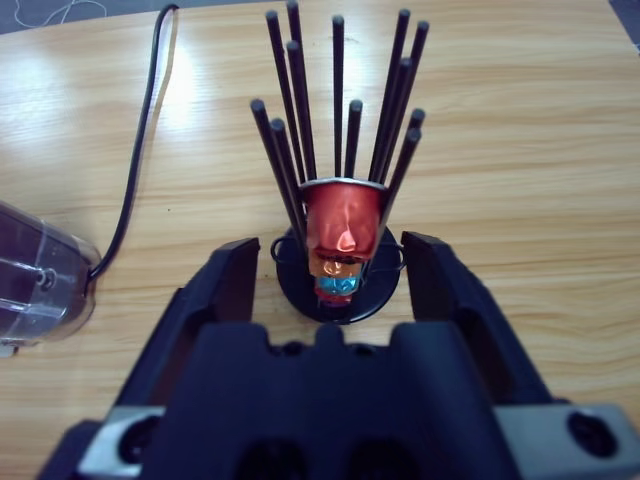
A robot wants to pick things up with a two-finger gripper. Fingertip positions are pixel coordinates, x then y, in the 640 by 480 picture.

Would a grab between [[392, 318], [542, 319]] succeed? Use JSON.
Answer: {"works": false, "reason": "misses"}

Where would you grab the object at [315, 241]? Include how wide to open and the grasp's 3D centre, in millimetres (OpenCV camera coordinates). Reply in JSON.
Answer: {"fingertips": [[238, 184], [435, 193]], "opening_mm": 76, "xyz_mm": [3, -25, 114]}

